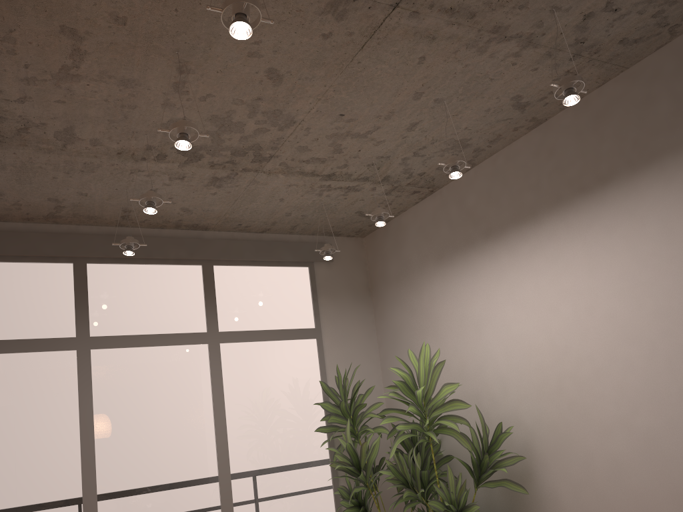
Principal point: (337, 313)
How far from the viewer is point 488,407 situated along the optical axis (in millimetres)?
4386

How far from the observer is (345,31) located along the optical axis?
2701mm

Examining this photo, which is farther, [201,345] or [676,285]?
[201,345]

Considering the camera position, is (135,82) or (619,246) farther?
(619,246)

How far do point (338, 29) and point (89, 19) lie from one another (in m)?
1.06

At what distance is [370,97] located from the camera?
130 inches

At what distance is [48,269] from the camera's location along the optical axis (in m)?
4.52

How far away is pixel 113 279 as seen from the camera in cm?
473

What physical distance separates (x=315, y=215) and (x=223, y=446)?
2104 mm

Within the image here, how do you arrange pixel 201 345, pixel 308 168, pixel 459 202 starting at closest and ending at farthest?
1. pixel 308 168
2. pixel 459 202
3. pixel 201 345

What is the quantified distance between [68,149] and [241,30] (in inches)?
80.2

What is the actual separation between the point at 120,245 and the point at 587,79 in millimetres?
3134

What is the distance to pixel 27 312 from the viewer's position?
4.40 meters

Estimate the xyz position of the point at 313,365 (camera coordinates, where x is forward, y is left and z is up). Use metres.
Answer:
(5.38, 0.21, -0.48)

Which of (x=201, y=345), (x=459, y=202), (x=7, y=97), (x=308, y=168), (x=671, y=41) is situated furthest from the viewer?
(x=201, y=345)

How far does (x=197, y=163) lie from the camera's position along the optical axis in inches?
152

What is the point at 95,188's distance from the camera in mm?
4054

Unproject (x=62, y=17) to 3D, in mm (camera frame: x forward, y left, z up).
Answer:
(2406, 1122, 1211)

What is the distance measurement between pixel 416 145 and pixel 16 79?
237 centimetres

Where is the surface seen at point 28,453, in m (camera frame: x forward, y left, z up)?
(4.21, 2.21, -1.00)

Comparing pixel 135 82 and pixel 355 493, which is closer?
pixel 135 82

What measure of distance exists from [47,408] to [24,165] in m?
1.78

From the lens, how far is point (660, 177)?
125 inches
